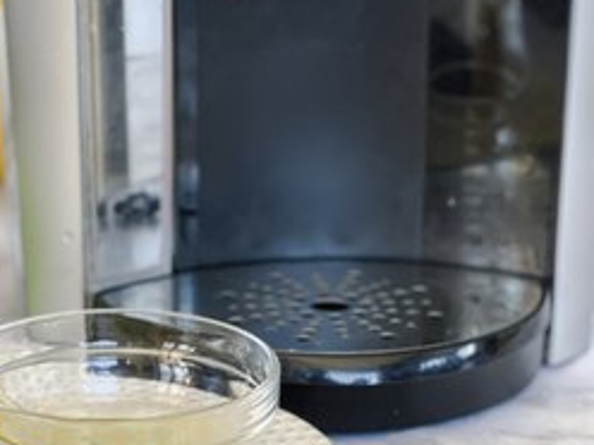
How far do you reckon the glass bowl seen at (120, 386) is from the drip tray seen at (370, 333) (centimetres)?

10.6 centimetres

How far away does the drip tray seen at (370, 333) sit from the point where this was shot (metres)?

1.107 metres

